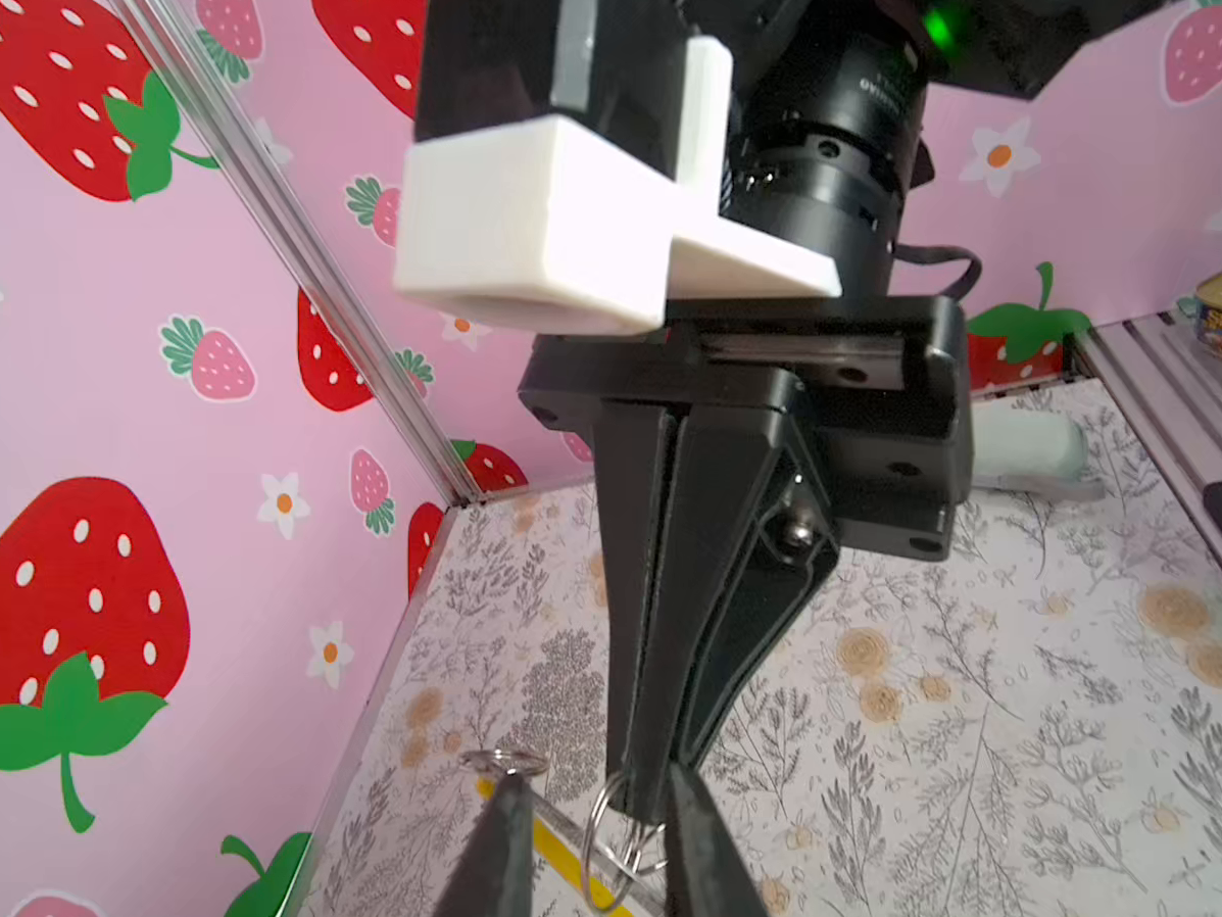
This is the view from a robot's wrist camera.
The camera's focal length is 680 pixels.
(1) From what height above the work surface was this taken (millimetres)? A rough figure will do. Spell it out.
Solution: Four hundred ninety-three millimetres.
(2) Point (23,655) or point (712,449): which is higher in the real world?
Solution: Point (712,449).
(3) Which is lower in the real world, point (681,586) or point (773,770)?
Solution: Point (773,770).
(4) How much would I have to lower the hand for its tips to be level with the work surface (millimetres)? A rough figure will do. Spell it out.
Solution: Four hundred four millimetres.
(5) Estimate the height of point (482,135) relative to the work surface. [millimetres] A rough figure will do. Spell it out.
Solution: Four hundred seventy-seven millimetres.
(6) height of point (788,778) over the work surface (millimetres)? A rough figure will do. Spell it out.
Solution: Zero millimetres.
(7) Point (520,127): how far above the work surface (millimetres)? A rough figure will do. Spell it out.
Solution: Four hundred seventy-six millimetres.
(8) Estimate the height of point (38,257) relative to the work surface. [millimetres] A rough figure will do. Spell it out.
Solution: Four hundred fifty-eight millimetres.
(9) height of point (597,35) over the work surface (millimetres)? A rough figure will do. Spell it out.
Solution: Four hundred eighty-one millimetres.
